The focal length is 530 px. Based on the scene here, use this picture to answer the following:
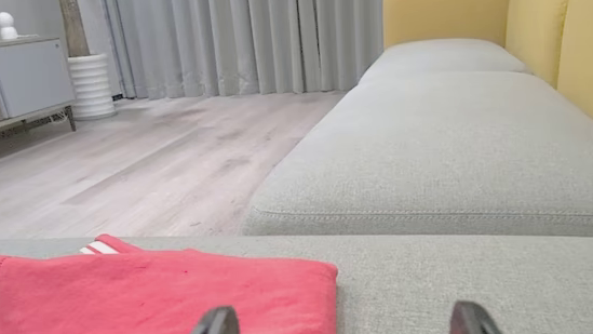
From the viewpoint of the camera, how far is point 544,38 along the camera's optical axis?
1584 millimetres

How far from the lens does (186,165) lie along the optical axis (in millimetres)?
2178

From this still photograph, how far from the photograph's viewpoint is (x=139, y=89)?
13.212 ft

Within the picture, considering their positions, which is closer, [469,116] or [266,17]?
[469,116]

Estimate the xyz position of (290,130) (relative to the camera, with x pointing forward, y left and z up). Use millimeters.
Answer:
(2656, 27, 168)

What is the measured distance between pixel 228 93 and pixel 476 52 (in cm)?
215.8

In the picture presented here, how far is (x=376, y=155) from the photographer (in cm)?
74.9

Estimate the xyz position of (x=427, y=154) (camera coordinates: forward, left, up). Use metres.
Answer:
(0.722, -0.175, 0.017)

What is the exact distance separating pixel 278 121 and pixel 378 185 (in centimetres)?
224.9

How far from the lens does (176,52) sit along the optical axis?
3.899 metres

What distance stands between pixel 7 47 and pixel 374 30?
80.27 inches

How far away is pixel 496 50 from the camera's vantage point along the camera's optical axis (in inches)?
82.34

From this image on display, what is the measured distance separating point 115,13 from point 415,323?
401.1 centimetres

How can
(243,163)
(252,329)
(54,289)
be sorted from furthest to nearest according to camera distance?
(243,163)
(54,289)
(252,329)

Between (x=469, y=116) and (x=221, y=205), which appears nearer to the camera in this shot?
(x=469, y=116)

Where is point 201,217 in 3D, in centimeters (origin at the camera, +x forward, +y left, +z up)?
(160.0, 27.9, -15.1)

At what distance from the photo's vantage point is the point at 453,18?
8.605ft

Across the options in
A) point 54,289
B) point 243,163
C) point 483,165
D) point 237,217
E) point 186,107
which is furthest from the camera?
point 186,107

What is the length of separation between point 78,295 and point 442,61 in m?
1.723

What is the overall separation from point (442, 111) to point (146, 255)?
29.47 inches

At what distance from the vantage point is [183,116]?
3234 mm

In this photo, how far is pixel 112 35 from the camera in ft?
13.045

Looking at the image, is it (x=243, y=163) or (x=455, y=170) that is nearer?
(x=455, y=170)
